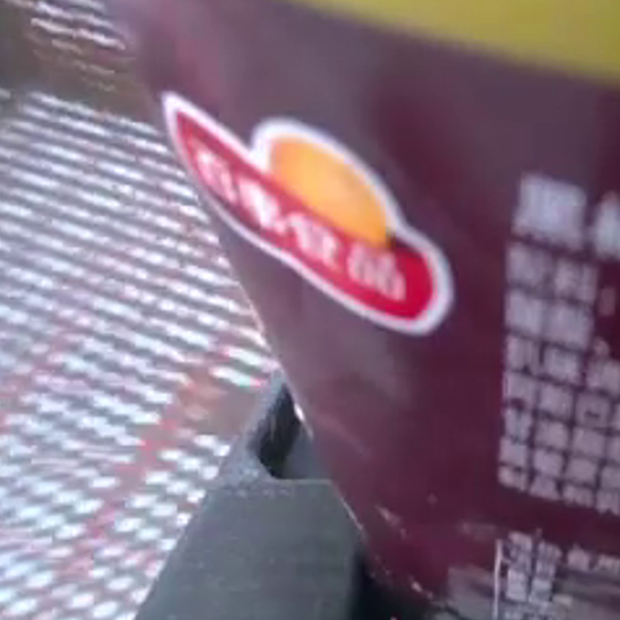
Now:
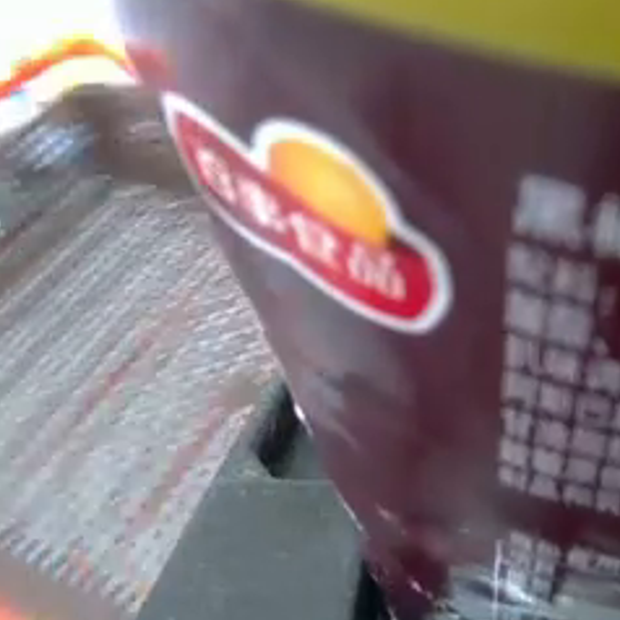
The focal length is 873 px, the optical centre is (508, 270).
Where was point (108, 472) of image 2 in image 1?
[38, 537]
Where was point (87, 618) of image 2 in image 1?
out of view
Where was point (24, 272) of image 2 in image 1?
out of view
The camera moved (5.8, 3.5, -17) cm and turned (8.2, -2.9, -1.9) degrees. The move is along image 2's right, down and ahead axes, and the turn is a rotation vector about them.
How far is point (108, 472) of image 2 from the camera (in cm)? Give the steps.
Same point in image 1: (38, 537)
Lens distortion: small
With the camera's turn undone = (38, 537) rotated by (-8.2, 2.9, 1.9) degrees = (59, 656)
Disparity in y = 656 - 472 = 184 px
Pixels from centre = 656 - 270 = 386 px
Depth = (focal length * move down - pixels from centre * move ahead) / disparity = (873 * 3.5 - 386 * (-17)) / 184 = (3055.5 - (-6562)) / 184 = 9617.5 / 184 = 52.3 cm
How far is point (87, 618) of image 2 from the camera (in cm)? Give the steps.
Same point in image 1: out of view, so can't triangulate
Depth: about 44.3 cm
